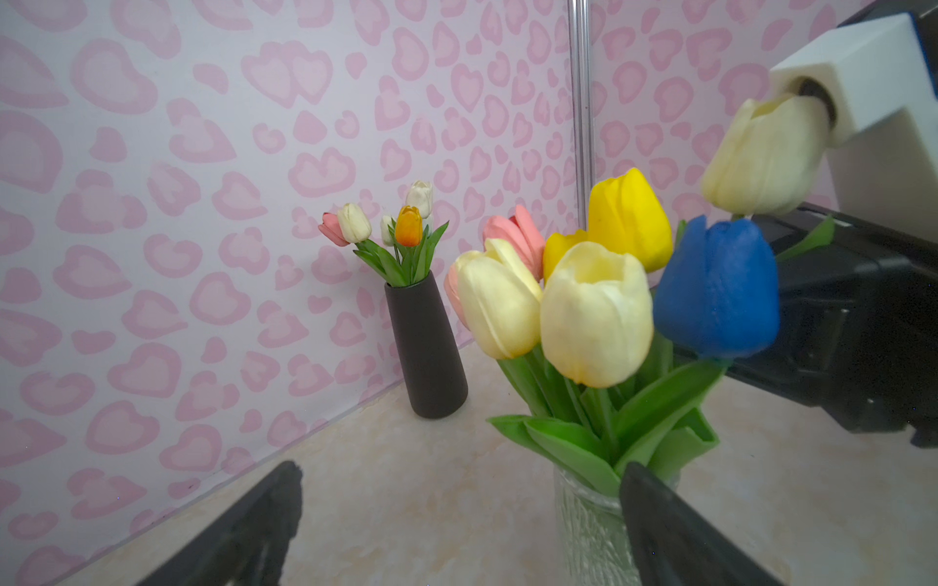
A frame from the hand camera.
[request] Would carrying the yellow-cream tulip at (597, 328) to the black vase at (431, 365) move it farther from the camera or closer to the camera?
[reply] Farther.
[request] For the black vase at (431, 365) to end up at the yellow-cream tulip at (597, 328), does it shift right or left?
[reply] Right.
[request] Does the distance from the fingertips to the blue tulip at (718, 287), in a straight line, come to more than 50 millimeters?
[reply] Yes.
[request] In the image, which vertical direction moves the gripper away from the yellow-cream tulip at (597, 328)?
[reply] Down.
